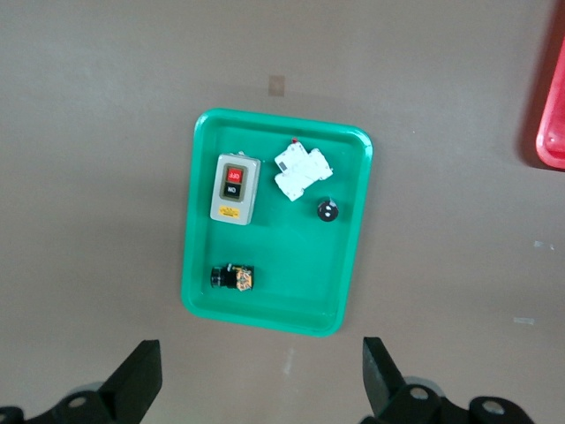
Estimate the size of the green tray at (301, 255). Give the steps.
Physical size: about 33.1 cm
Opposite edges: (257, 325), (287, 117)
Size in pixels = sqrt((287 - 257)^2 + (325 - 117)^2) = 210 px
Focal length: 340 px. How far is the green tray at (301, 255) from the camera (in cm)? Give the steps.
Distance from the camera = focal length * physical size / size in pixels = 340 * 33.1 / 210 = 53.6 cm
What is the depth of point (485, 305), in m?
0.54
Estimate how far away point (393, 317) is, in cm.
56.1
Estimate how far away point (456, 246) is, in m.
0.53
